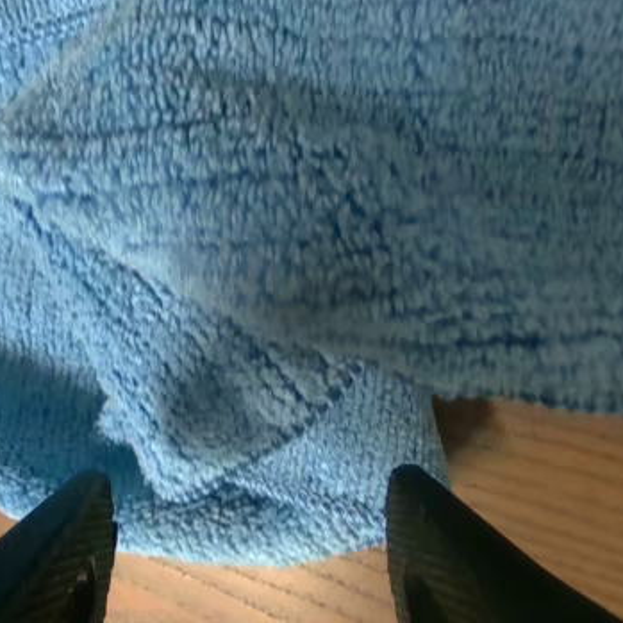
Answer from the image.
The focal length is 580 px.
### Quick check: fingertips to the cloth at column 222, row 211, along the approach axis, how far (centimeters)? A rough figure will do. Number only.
4

